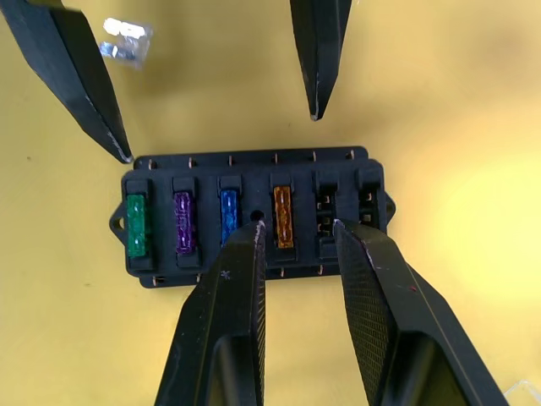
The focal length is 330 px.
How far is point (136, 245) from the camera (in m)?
0.11
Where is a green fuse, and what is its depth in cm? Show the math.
Pixel: (138, 227)
Edges: (137, 194), (137, 256)
Size in the image = 256 - 194 = 62 px
Actual size: about 2.1 cm
Depth = focal length * actual size / size in the image = 330 * 2.1 / 62 = 11.2 cm
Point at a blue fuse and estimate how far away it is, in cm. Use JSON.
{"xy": [228, 196], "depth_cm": 11.7}
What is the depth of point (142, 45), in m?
0.14
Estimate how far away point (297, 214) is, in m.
0.12
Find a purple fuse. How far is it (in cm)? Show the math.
Pixel: (183, 198)
Edges: (183, 192), (186, 253)
Size in the image = sqrt((186 - 183)^2 + (253 - 192)^2) = 61 px
Actual size: about 2.2 cm
Depth = focal length * actual size / size in the image = 330 * 2.2 / 61 = 11.9 cm
